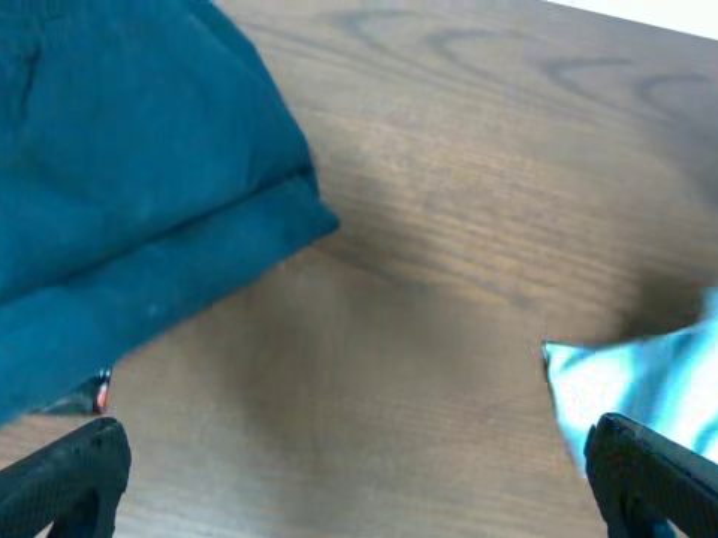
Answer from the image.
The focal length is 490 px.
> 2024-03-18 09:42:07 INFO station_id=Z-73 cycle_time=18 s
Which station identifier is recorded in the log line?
The recorded station identifier is Z-73.
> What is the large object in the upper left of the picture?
It is a piece of dark blue fabric.
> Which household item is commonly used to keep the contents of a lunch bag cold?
An ice pack
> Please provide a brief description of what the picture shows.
The picture shows a dark blue cloth on the left and a light blue and white cloth on the right, both lying on a wooden surface, with two black gripper fingers at the lower corners.
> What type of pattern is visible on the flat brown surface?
Wood grain
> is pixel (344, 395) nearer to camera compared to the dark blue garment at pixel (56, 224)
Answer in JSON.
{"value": false}
